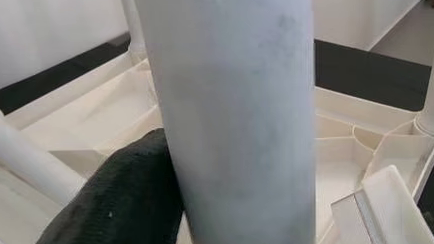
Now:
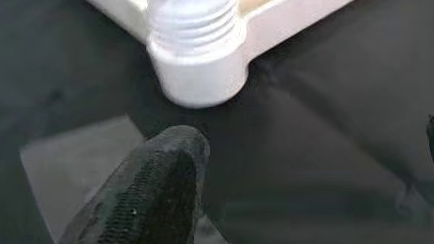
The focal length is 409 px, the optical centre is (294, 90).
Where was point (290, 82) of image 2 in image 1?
out of view
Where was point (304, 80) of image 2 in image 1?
out of view
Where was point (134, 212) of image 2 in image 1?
on the gripper
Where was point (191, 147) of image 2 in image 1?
on the gripper
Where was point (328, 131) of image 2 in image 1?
out of view
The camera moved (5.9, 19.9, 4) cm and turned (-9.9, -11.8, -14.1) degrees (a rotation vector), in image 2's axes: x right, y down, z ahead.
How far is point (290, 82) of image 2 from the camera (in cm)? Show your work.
In image 1: out of view, so can't triangulate
Estimated depth ≈ 27.3 cm
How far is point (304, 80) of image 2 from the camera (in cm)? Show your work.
In image 1: out of view, so can't triangulate
Estimated depth ≈ 27.5 cm
